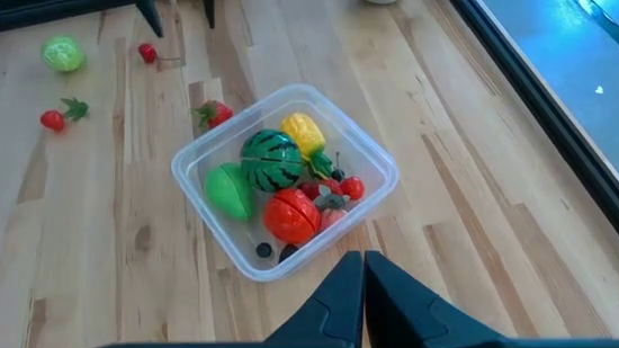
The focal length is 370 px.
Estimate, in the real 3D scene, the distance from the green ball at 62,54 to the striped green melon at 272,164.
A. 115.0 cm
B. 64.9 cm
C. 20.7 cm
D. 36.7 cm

D.

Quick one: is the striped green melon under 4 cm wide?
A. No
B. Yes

A.

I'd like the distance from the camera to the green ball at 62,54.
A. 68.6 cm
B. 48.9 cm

B.

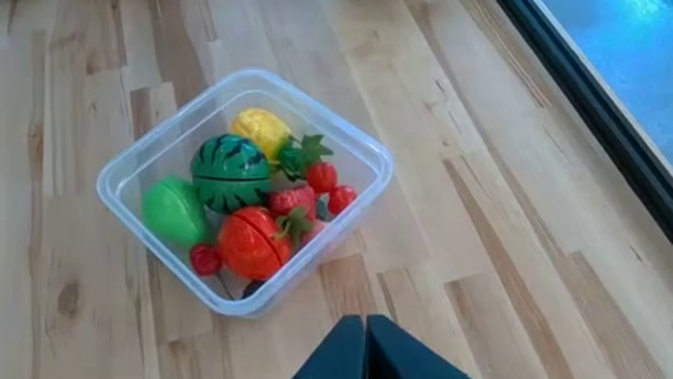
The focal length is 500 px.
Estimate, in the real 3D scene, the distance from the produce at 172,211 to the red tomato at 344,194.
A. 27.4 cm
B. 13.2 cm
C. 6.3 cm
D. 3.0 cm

B.

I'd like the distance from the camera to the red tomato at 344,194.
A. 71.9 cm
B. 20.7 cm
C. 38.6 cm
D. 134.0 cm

C.

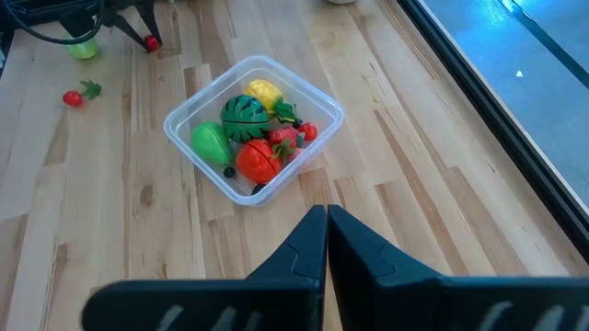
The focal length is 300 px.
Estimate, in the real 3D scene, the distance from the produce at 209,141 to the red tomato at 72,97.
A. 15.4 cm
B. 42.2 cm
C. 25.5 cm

C.

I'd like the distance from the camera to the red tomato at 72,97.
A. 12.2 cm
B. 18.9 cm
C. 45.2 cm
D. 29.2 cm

C.

